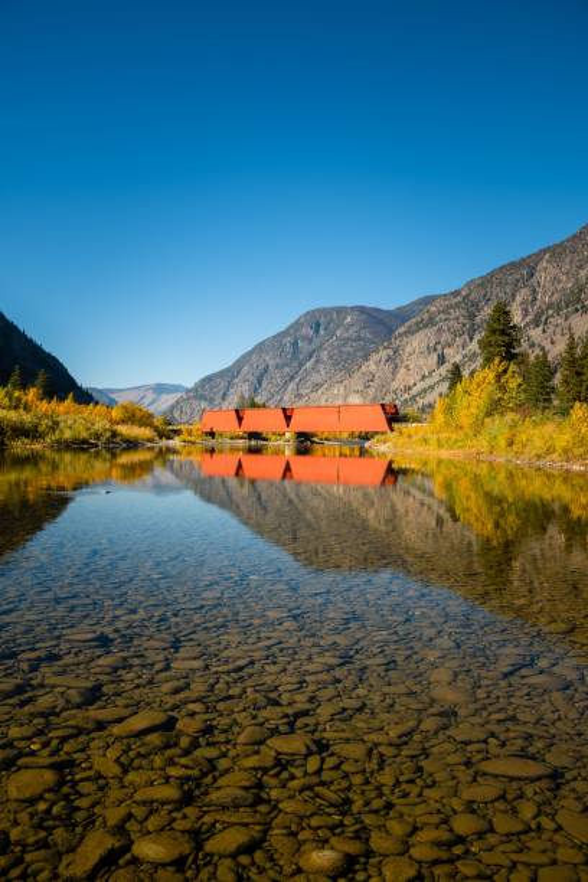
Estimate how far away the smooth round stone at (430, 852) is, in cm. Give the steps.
Endpoints: (409, 853), (450, 853)
Actual span ≈ 30.2 cm
Apparent span = 450 − 409 = 41 px
Focal length ≈ 600 px
Distance = focal length × actual span / apparent span = 600 × 30.2 / 41 = 442.0 cm
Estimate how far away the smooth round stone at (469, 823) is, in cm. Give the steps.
Endpoints: (450, 825), (488, 825)
Actual span ≈ 30.0 cm
Apparent span = 488 − 450 = 38 px
Distance = focal length × actual span / apparent span = 600 × 30.0 / 38 = 473.7 cm
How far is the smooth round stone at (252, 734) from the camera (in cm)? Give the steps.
Endpoints: (237, 738), (268, 735)
Actual span ≈ 31.2 cm
Apparent span = √((268 − 237)² + (738 − 735)²) = 31 px
Distance = focal length × actual span / apparent span = 600 × 31.2 / 31 = 603.9 cm
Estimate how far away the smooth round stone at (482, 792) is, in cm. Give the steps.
Endpoints: (461, 791), (503, 794)
Actual span ≈ 36.6 cm
Apparent span = √((503 − 461)² + (794 − 791)²) = 42 px
Distance = focal length × actual span / apparent span = 600 × 36.6 / 42 = 522.9 cm
